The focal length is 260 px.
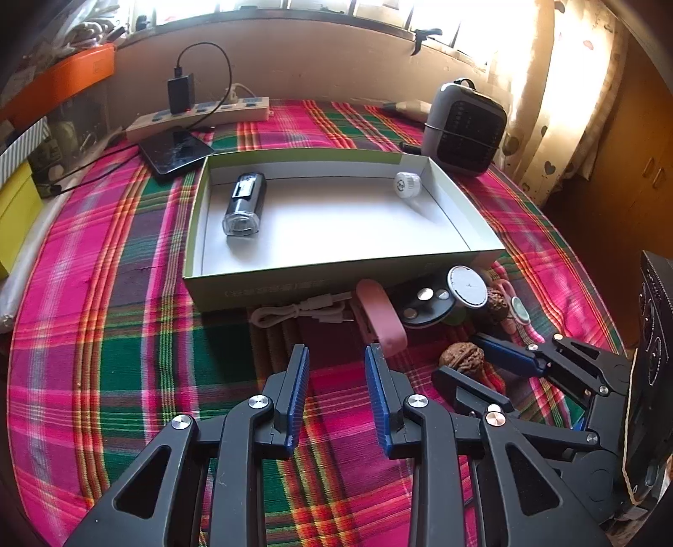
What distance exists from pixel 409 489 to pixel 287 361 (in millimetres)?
104

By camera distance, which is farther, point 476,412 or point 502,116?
point 502,116

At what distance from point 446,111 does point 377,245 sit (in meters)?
0.222

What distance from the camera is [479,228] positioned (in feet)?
0.693

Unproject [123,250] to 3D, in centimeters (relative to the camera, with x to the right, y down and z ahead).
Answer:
(-18.1, -3.0, 16.5)

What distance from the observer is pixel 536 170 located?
2.110 feet

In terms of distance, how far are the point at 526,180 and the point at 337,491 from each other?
104.5 cm

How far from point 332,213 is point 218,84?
454 mm

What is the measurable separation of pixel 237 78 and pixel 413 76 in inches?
15.94

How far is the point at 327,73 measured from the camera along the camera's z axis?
42.4 cm

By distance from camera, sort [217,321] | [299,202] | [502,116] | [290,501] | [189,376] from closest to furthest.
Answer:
1. [290,501]
2. [189,376]
3. [217,321]
4. [299,202]
5. [502,116]

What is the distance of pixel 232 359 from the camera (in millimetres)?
138

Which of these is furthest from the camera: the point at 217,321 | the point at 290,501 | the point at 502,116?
the point at 502,116

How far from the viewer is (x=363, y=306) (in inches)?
5.80

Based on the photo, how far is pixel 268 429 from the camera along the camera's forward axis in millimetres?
70

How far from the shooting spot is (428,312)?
0.156 metres

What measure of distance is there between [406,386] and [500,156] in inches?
22.66

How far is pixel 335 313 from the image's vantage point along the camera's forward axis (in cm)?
15.9

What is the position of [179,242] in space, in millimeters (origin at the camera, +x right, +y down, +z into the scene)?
(-125, -35, 178)

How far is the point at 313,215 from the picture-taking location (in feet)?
0.706

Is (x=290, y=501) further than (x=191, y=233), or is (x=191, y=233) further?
(x=191, y=233)

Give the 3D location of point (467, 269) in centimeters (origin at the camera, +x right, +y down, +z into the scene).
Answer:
(9.4, -1.2, 16.9)

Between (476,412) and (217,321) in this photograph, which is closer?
(476,412)
